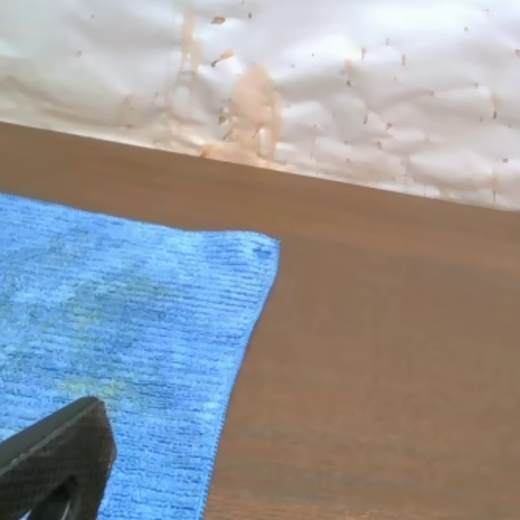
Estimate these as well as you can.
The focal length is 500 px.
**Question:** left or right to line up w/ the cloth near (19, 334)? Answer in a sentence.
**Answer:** From the hand's current position, the cloth near (19, 334) is to the left.

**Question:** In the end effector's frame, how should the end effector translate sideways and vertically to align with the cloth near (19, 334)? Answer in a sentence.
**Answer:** The alignment correction needed for the cloth near (19, 334) in the tool frame is 215 millimeters left and 123 millimeters down.

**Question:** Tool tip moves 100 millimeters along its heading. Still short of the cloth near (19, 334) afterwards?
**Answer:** Yep

